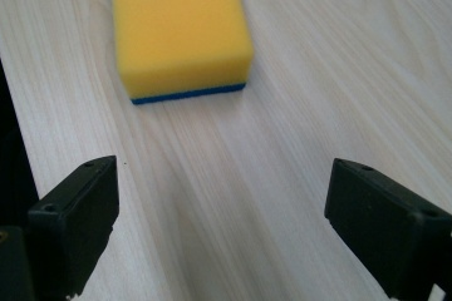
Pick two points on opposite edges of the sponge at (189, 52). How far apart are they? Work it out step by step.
True span ≈ 6.9 cm
Edges: (116, 52), (252, 52)
Apparent span = 252 - 116 = 136 px
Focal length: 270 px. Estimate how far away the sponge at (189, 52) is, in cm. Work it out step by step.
Distance from the camera = focal length × true span / apparent span = 270 × 6.9 / 136 = 13.7 cm
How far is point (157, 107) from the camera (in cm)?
16.4
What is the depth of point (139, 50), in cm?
13.6
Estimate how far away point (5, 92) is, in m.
0.272
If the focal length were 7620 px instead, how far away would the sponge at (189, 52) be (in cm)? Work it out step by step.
Distance from the camera = focal length × true span / apparent span = 7620 × 6.9 / 136 = 386.6 cm
